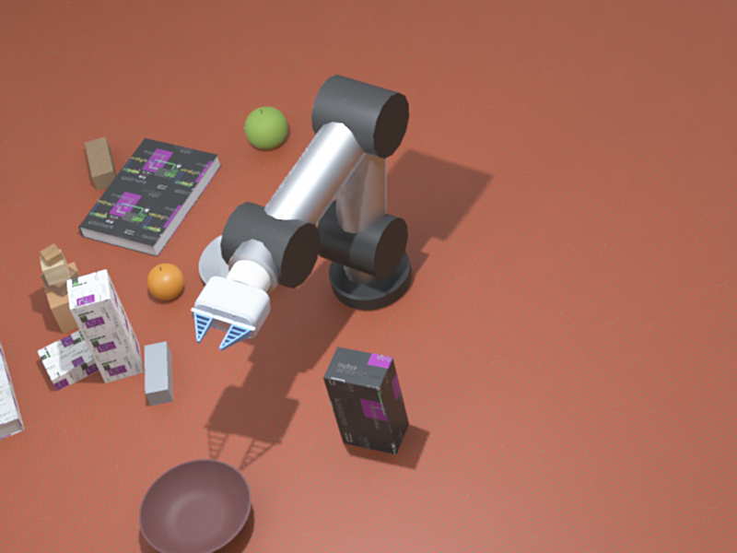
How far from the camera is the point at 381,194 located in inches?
98.12

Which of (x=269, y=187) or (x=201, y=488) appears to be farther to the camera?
(x=269, y=187)

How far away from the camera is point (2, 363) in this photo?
8.579 feet

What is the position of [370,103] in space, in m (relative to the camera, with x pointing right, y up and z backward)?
(0.004, 0.269, -2.375)

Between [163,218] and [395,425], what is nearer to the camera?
[395,425]

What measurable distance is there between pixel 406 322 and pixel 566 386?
0.997 ft

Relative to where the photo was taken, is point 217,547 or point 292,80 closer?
point 217,547

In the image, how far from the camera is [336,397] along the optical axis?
2330mm

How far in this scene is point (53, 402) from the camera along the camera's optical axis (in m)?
2.584

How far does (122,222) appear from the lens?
2.802m

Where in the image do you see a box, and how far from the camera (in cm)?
(104, 325), 249.1 cm

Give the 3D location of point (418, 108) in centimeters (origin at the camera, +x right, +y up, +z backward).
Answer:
(9.6, 32.1, -291.7)

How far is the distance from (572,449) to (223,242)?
2.065 feet

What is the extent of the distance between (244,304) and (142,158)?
2.365ft

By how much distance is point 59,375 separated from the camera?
2.579 m

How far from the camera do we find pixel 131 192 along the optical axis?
2852 millimetres

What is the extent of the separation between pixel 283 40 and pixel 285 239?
2.915ft

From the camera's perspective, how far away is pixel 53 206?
2.903 meters
